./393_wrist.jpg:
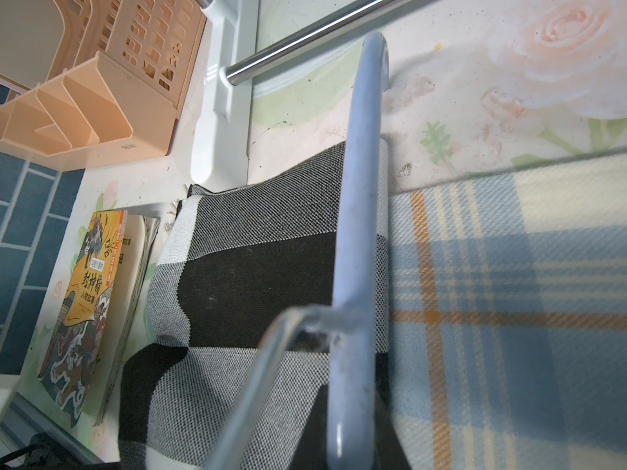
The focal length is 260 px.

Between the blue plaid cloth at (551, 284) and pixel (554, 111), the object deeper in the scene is pixel (554, 111).
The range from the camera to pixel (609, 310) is 11 centimeters.
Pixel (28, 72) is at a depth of 42 centimeters.
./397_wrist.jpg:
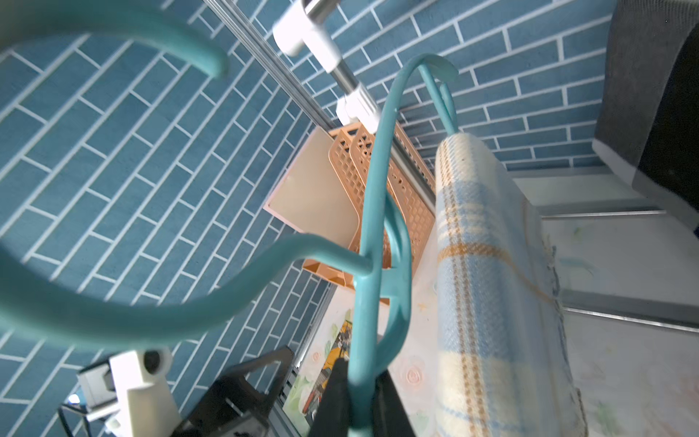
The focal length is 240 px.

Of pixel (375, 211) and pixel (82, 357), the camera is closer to pixel (375, 211).
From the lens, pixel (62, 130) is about 42 centimeters away.
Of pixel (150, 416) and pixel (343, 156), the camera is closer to pixel (150, 416).
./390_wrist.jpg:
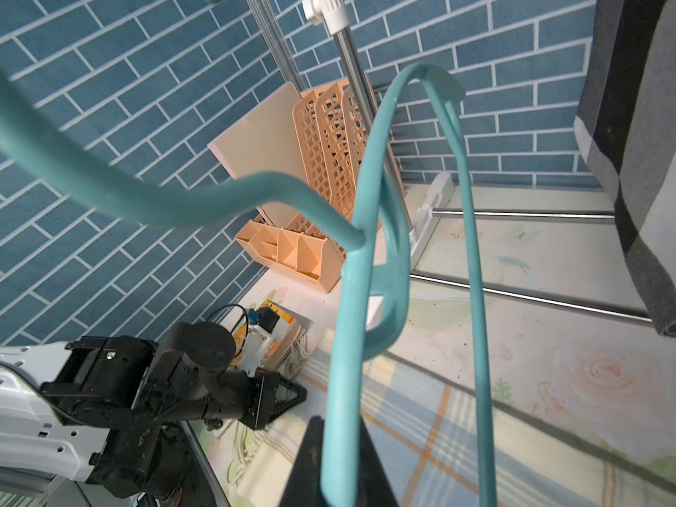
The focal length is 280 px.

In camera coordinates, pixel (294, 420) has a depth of 42 centimeters.
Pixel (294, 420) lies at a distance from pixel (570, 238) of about 51 centimeters.
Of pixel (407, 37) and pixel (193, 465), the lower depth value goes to pixel (193, 465).
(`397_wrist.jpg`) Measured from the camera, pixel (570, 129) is 45 centimeters away.
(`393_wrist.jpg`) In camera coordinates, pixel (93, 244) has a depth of 41 centimeters.
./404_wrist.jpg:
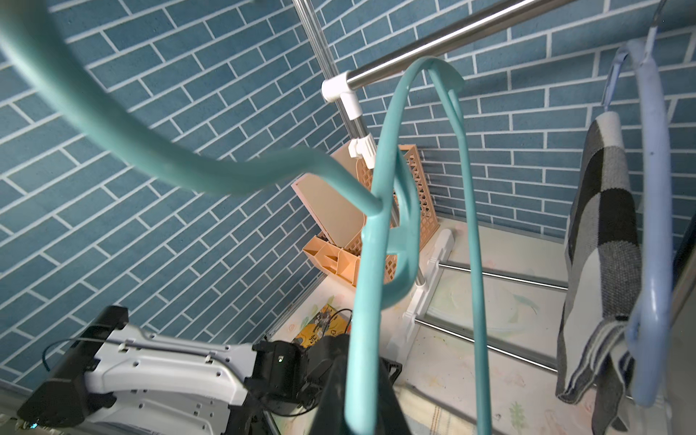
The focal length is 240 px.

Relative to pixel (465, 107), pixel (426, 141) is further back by 13 centimeters.
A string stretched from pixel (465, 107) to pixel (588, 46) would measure 21 centimeters.
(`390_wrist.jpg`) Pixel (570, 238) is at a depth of 47 centimeters.
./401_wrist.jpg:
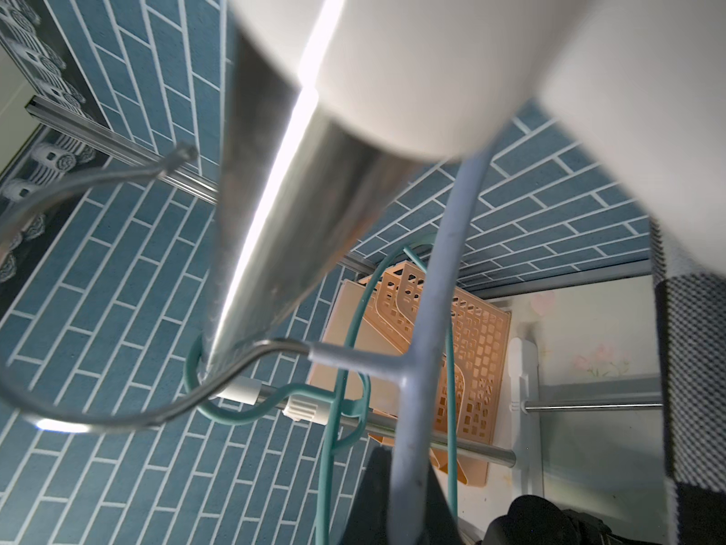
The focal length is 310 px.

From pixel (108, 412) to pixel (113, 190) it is 40 centimeters.
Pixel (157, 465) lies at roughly 62 centimeters from the camera.
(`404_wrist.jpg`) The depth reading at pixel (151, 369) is 29 centimeters.
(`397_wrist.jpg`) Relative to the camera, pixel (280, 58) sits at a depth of 62 centimeters.
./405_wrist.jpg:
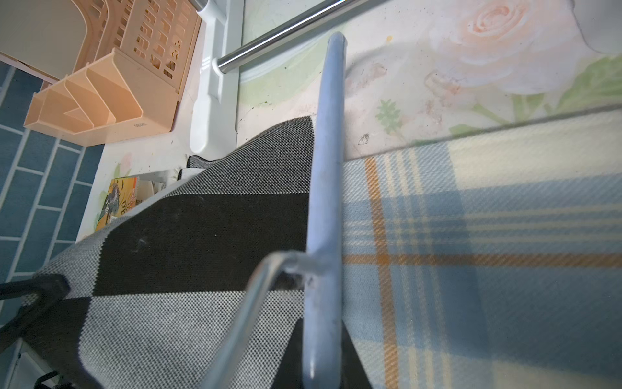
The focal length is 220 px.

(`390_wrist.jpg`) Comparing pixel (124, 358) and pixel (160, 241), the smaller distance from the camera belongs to pixel (124, 358).
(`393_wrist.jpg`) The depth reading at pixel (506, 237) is 14 centimeters.
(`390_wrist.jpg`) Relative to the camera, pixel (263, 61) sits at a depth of 74 centimeters.
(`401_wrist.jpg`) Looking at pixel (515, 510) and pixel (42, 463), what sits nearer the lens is pixel (515, 510).
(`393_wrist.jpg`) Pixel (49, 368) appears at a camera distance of 39 centimeters.
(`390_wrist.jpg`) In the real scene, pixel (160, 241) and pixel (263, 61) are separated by 49 centimeters, point to point.
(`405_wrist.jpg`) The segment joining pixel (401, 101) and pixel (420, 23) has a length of 8 centimeters.
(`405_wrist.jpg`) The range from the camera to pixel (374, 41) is 24 centimeters.
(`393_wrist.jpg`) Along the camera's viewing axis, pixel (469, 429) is 13 centimeters out.
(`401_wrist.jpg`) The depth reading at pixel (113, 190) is 67 centimeters.
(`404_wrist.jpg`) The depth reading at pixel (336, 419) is 7 centimeters.
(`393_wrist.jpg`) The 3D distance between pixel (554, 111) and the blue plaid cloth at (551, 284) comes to 12 centimeters.
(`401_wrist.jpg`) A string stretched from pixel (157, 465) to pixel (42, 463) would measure 16 centimeters.
